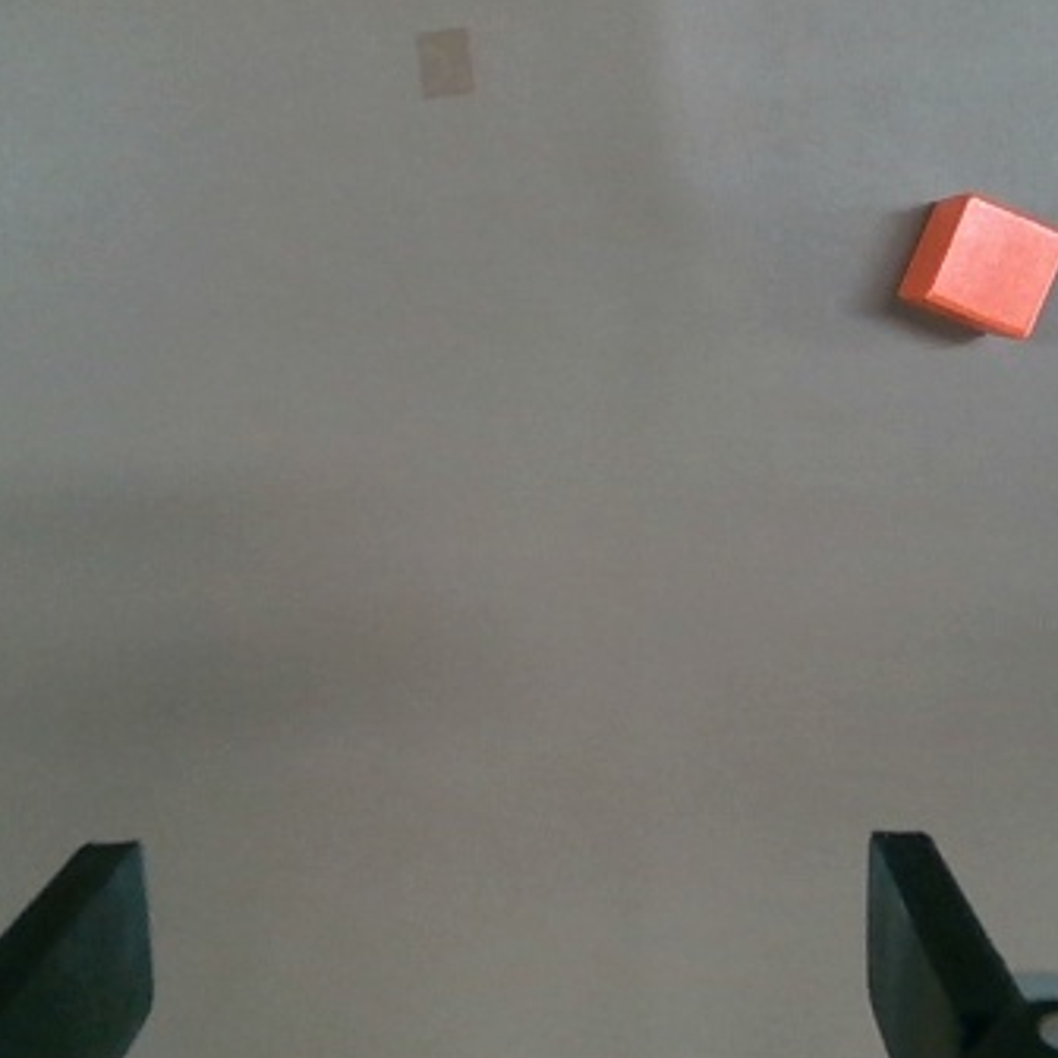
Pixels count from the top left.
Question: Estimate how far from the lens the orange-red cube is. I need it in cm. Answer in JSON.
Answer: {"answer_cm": 52}

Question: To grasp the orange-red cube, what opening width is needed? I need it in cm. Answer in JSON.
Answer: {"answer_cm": 6}

